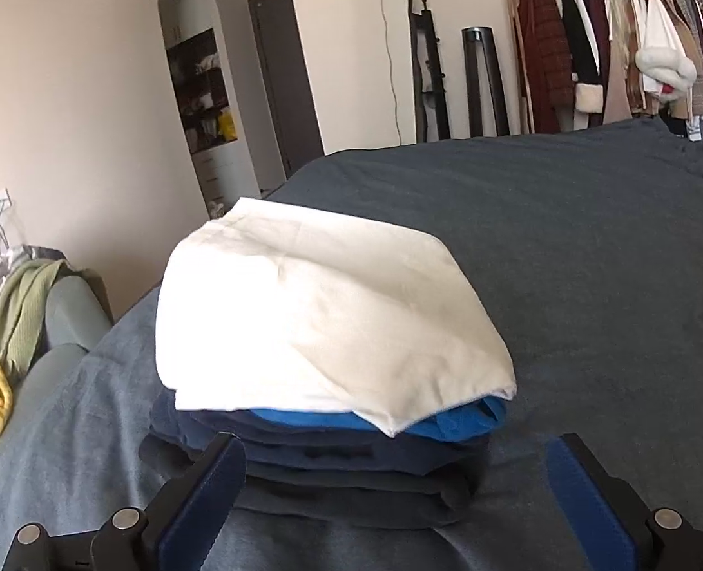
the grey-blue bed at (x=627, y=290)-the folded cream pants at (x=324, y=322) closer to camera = The folded cream pants.
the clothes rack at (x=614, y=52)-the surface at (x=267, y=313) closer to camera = The surface at (x=267, y=313).
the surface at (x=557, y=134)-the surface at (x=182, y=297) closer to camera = The surface at (x=182, y=297).
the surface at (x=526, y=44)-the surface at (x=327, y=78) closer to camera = The surface at (x=526, y=44).
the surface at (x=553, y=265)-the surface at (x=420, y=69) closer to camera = The surface at (x=553, y=265).
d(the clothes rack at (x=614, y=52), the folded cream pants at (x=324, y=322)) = 1.67 m.
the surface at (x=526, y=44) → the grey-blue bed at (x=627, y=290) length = 1.40 m.
